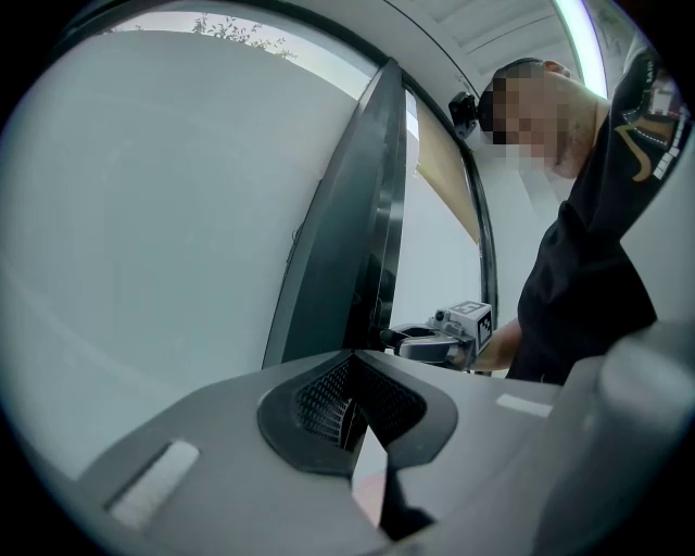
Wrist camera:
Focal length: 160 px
Query: Guess how far point (264, 405) is from the lens. Answer in mm. Number only.
Result: 53
Query: Between point (376, 414) and point (487, 262), which is at greater depth?
Result: point (487, 262)
Query: point (338, 409) or point (451, 380) nearer to camera
Result: point (451, 380)
Query: What's the depth to point (394, 404) (mm)? Number only.
Result: 69
Query: Distance of point (451, 380) relative to point (487, 262) (mm)? Number only.
Result: 908
Query: Work out how far point (268, 396) is from the camera's viewpoint. Answer in mm. Number only.
Result: 58
